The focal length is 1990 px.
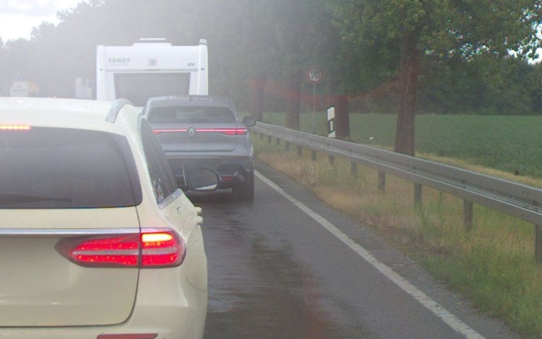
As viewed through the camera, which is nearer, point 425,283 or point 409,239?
point 425,283

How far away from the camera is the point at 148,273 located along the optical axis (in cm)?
788

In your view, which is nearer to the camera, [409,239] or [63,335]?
[63,335]

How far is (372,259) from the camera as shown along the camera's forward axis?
18390mm

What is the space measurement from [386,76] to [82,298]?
190ft

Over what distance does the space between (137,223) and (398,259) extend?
10600 millimetres

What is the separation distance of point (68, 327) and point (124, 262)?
33cm

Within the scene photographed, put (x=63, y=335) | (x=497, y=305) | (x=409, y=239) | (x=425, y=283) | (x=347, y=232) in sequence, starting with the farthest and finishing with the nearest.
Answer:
(x=347, y=232) > (x=409, y=239) > (x=425, y=283) > (x=497, y=305) > (x=63, y=335)

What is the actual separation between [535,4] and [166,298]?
39277 millimetres

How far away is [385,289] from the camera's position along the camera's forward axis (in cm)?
1569

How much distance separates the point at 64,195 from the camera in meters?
7.82

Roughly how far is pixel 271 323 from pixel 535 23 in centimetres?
3958

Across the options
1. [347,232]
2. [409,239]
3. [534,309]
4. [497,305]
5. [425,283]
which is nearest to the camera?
[534,309]

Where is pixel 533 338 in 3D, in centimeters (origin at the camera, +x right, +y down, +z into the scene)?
(163, 104, 1242)

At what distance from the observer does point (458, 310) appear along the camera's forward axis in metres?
14.2

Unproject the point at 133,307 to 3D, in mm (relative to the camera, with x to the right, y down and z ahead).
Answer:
(-540, 542, 7840)

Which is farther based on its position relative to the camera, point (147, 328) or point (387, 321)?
point (387, 321)

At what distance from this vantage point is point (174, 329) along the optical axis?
7825mm

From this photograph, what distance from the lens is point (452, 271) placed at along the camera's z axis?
16537 millimetres

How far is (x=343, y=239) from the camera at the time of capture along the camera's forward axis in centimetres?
2067

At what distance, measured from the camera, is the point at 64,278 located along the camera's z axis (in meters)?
7.83

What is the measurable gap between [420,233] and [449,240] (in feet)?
4.29

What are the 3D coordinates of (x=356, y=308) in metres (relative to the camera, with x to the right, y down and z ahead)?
(0.61, 0.99, 14.24)
